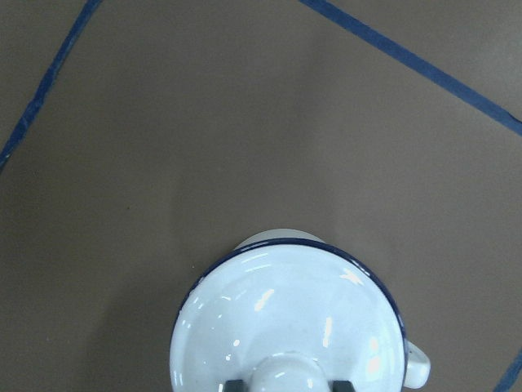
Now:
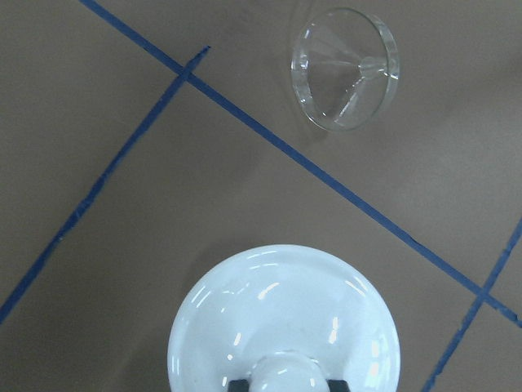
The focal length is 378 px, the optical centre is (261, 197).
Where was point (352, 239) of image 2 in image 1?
[416, 125]
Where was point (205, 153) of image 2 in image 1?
[186, 19]
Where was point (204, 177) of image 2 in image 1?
[188, 54]
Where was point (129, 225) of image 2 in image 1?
[93, 132]
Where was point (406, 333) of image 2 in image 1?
[507, 259]
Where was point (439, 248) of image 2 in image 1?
out of view
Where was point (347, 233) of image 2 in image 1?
[407, 117]
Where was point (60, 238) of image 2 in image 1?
[7, 157]
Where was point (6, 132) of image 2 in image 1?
out of view
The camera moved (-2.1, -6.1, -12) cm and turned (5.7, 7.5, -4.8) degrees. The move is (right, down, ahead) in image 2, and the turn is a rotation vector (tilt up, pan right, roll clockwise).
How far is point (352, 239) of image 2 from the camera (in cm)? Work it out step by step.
Match in image 1: (416, 125)
Lens distortion: small
Corrected for the turn = (416, 125) rotated by (-5.7, -7.5, 4.8) degrees = (363, 176)
Shift in y = 176 - 239 = -63 px
Pixels from centre = 176 - 197 = -21 px
Depth = (focal length * move down - pixels from centre * move ahead) / shift = (378 * (-6.1) - (-21) * (-12)) / (-63) = (-2305.8 - 252) / (-63) = -2557.8 / (-63) = 40.6 cm
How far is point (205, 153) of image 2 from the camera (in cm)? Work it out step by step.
Match in image 1: (186, 19)
Lens distortion: small
Corrected for the turn = (186, 19) rotated by (-5.7, -7.5, 4.8) degrees = (151, 51)
Shift in y = 51 - 153 = -102 px
Pixels from centre = 51 - 197 = -146 px
Depth = (focal length * move down - pixels from centre * move ahead) / shift = (378 * (-6.1) - (-146) * (-12)) / (-102) = (-2305.8 - 1752) / (-102) = -4057.8 / (-102) = 39.8 cm
